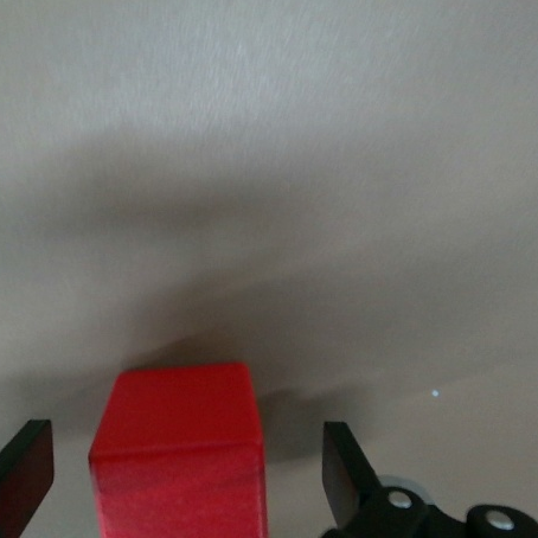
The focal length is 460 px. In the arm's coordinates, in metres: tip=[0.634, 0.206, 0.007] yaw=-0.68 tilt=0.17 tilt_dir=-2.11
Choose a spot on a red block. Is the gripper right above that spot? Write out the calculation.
Red block: at (177, 449)
Going straight down, the gripper lands at: (189, 432)
Error right in the image ~ -0.001 m
Error up in the image ~ 0.021 m, ignoring height (the point only appears below the landing spot because of the viewpoint)
Image right, in the arm's axes = (cos(yaw), sin(yaw)) = (cos(-0.68), sin(-0.68)) = (0.778, -0.629)
Image up, in the arm's axes = (-sin(yaw), cos(yaw)) = (0.629, 0.778)
Move = error right * image right + error up * image up = -0.001 * (0.778, -0.629) + 0.021 * (0.629, 0.778) = (0.012, 0.017) m
Target = tip + move = (0.634, 0.206) + (0.012, 0.017) = (0.646, 0.223) m
Length of the move = sqrt(0.012**2 + 0.017**2) = 0.021 m
Lined up (within 0.02 m)? 0.021 >= 0.02, so no
